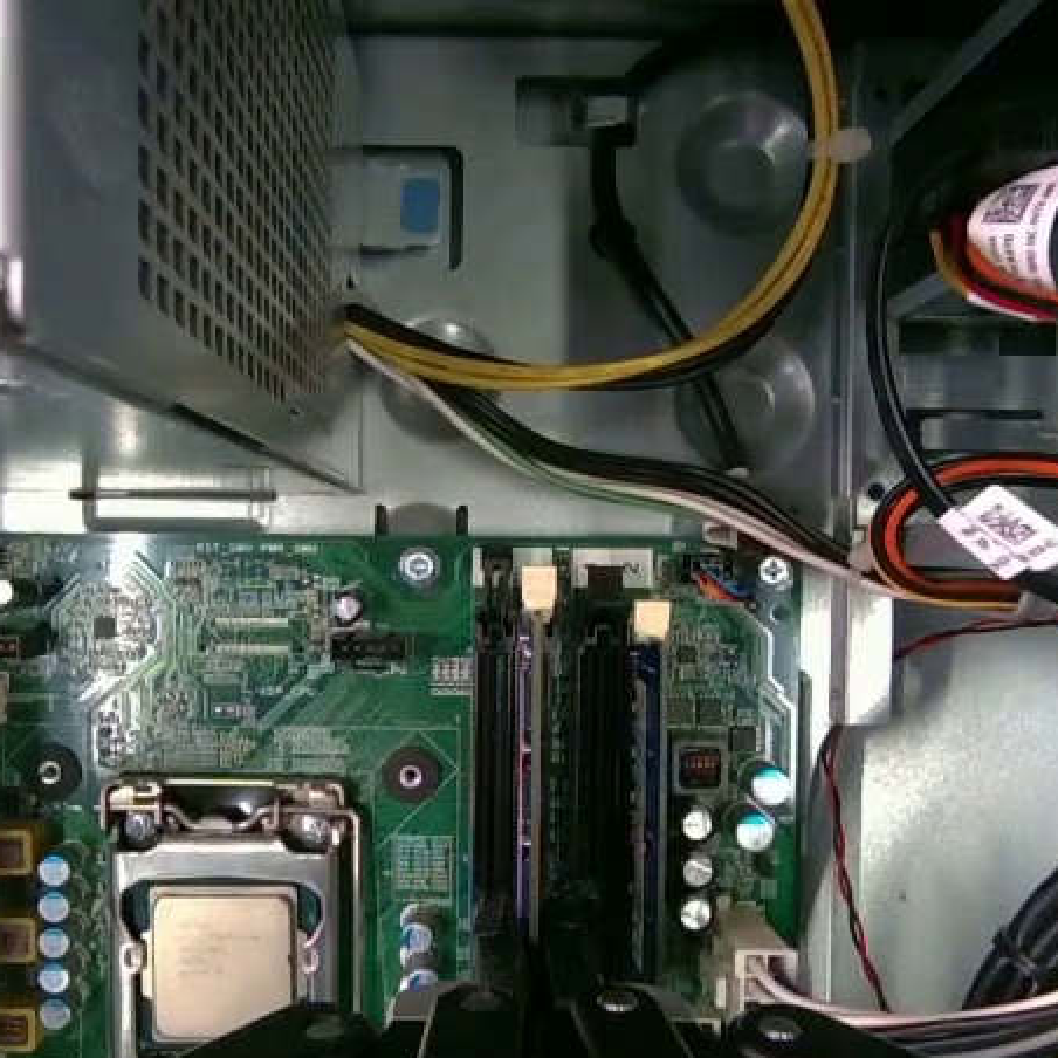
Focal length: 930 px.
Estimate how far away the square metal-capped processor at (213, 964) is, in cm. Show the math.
Real size ~ 3.0 cm
Opposite edges: (148, 964), (296, 964)
Size in pixels = 296 - 148 = 148 px
Depth = focal length * real size / size in pixels = 930 * 3.0 / 148 = 18.9 cm
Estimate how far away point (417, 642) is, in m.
0.191
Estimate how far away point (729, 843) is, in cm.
18.4
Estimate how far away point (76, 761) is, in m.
0.191
